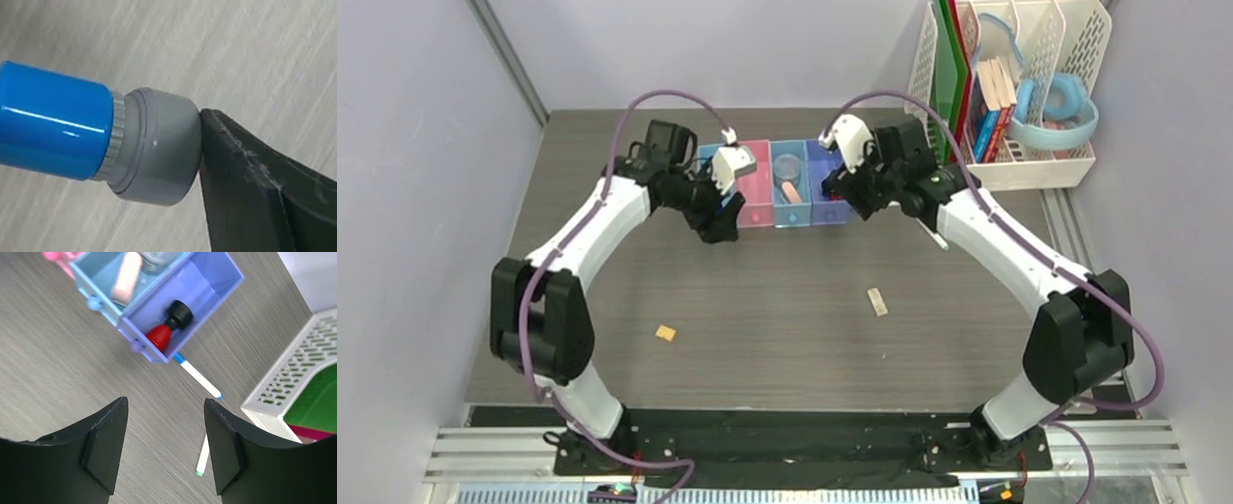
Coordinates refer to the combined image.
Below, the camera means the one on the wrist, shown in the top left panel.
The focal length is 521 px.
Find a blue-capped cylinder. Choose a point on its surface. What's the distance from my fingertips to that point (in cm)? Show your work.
Where the fingertips would meet: pixel (95, 116), depth ≈ 14.9 cm
Blue-capped cylinder: pixel (47, 120), depth ≈ 13.0 cm
Forward = object depth − fingertip depth = 13.0 − 14.9 = -1.9 cm
Right of the fingertips ≈ -1.2 cm
Down from the fingertips ≈ -0.1 cm
Distance = √(forward² + right² + down²) = √((-1.9)² + (-1.2)² + (-0.1)²) = 2.2 cm
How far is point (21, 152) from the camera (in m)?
0.13
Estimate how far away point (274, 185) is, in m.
0.09
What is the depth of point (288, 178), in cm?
9.2
